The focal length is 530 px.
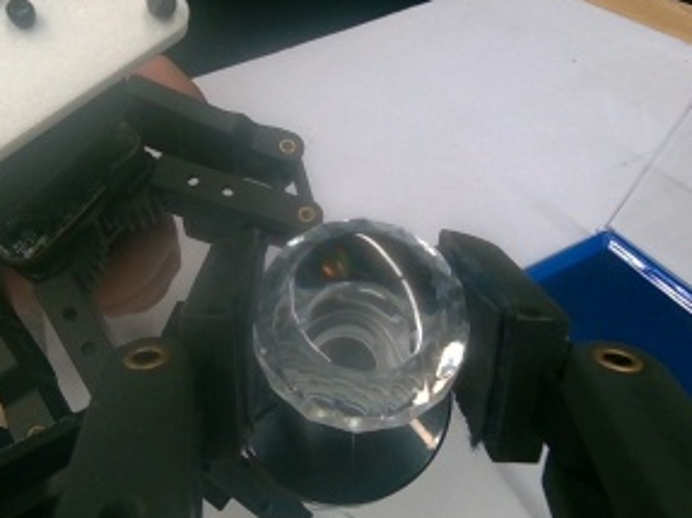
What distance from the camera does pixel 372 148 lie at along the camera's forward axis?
357 mm

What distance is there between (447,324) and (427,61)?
0.390 m

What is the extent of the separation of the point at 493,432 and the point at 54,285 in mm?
107

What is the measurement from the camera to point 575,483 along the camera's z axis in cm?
6.9

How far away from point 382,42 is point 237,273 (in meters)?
0.422

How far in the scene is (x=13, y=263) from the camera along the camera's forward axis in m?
0.122

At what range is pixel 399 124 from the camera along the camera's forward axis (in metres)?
0.374

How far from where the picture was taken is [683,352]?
0.732ft

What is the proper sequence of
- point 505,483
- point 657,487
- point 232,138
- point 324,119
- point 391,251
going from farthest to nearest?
1. point 324,119
2. point 505,483
3. point 232,138
4. point 391,251
5. point 657,487

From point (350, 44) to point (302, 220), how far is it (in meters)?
0.364

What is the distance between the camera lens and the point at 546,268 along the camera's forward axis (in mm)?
256

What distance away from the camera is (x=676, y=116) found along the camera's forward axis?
0.358m

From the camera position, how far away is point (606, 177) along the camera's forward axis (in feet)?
1.054

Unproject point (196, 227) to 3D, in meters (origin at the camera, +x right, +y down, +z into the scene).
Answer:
(-0.046, -0.010, 0.159)

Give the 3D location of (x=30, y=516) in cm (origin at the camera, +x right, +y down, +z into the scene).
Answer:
(-3.6, 3.0, 5.8)

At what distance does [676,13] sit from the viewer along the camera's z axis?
1.607 ft

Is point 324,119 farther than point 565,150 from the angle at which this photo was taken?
Yes

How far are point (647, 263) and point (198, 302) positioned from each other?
23.8cm

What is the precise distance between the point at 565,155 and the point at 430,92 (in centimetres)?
11.3

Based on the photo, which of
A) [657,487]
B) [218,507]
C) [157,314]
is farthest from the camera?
[157,314]

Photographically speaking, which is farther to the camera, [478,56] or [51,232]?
[478,56]

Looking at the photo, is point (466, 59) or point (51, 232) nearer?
point (51, 232)

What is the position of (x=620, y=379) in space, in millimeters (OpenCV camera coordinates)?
(34, 15, 68)
